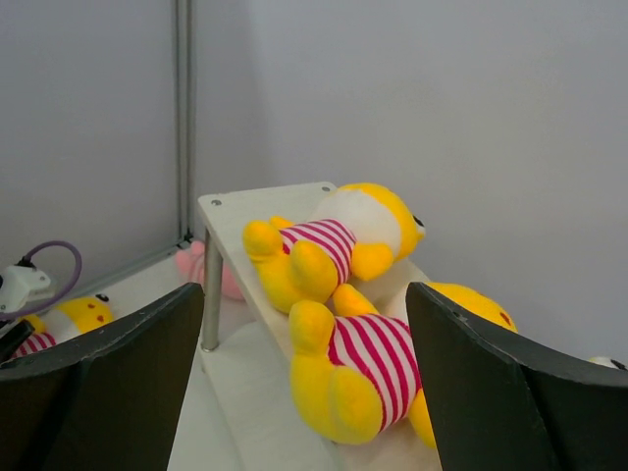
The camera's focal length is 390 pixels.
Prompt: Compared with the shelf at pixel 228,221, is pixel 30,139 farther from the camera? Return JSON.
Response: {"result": true}

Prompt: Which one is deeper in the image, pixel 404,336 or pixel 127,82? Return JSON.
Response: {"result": "pixel 127,82"}

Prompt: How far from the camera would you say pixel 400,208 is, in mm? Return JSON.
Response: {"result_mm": 374}

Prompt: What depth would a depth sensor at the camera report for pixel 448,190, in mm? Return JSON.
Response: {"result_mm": 515}

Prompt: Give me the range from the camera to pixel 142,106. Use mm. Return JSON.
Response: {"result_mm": 719}

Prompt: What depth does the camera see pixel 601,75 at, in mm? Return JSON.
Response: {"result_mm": 374}

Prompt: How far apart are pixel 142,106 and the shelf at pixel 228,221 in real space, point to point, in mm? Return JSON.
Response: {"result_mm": 422}

